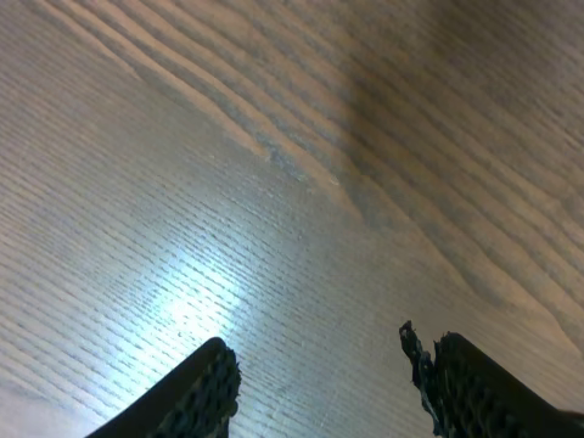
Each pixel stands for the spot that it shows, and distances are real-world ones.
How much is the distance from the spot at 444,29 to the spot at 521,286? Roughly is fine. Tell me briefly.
About 148 mm apart.

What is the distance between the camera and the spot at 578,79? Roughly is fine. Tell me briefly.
Depth: 197 mm.

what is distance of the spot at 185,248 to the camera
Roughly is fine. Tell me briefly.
About 220 mm.

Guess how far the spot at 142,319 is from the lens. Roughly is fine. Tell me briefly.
Maybe 227 mm.

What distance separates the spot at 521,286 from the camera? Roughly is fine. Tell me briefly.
Somewhere near 214 mm.

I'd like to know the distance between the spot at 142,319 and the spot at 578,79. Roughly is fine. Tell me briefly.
Approximately 272 mm.

